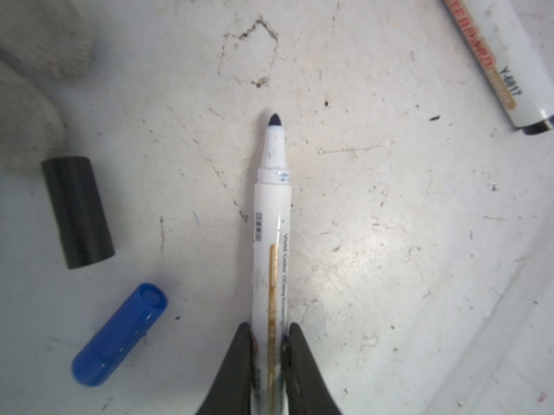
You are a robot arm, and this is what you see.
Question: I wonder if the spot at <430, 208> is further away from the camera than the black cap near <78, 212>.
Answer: Yes.

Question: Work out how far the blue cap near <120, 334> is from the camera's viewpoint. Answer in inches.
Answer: About 3.2 in.

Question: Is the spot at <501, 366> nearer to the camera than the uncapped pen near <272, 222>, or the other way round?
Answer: The uncapped pen near <272, 222>.

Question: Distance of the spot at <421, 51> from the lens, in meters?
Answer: About 0.094 m.

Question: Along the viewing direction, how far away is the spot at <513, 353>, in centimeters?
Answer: About 11.5 cm.

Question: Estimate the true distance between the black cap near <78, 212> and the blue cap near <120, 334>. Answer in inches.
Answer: About 1.6 in.

